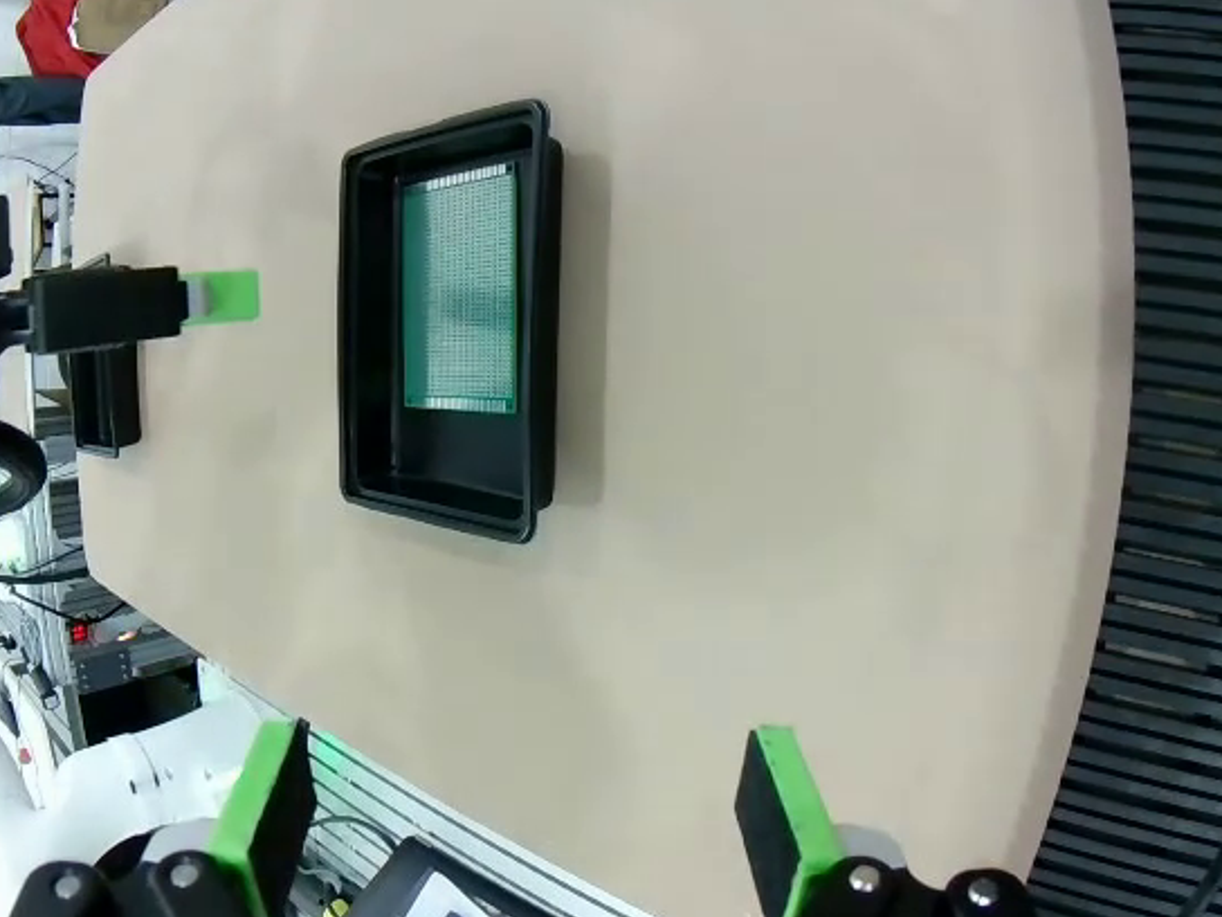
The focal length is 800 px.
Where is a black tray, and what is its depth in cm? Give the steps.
Pixel: (448, 439)
Edge pixels: (443, 525), (453, 120)
Span in the image = sqrt((453 - 443)^2 + (525 - 120)^2) = 405 px
Actual span ≈ 19.2 cm
Depth = focal length * actual span / span in the image = 800 * 19.2 / 405 = 37.9 cm
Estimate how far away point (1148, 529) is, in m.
0.184
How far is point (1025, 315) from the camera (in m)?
0.221
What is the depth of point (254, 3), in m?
0.486
